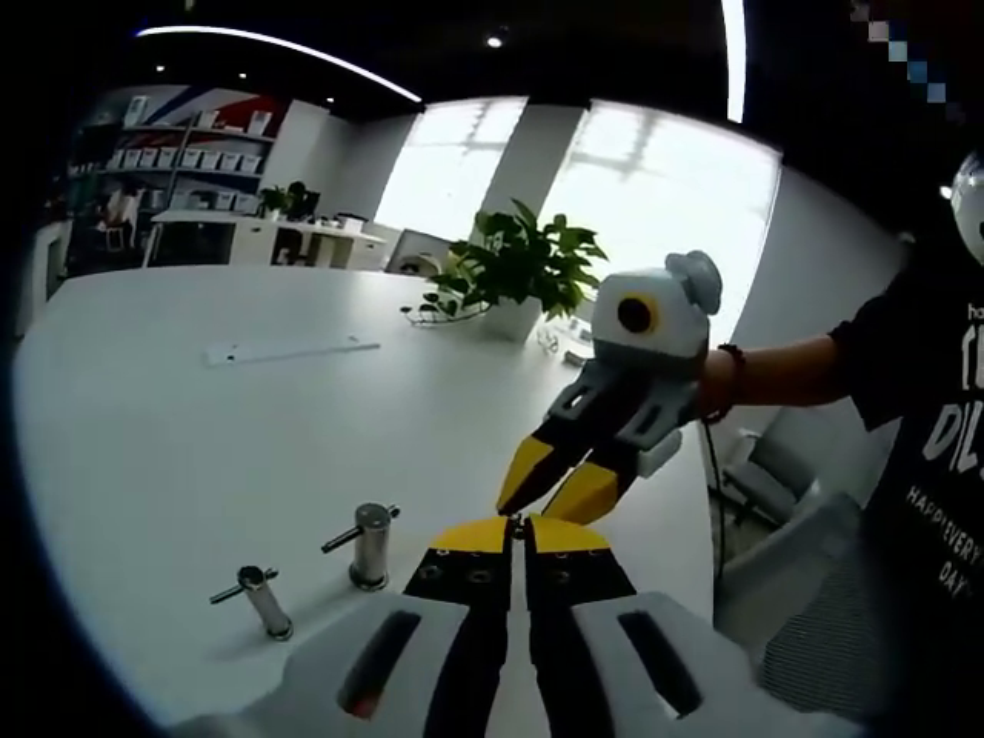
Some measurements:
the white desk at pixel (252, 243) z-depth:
1840 mm
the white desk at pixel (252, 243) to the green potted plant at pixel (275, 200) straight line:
666 mm
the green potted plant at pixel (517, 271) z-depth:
752 mm
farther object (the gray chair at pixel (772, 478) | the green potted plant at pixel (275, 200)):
The green potted plant
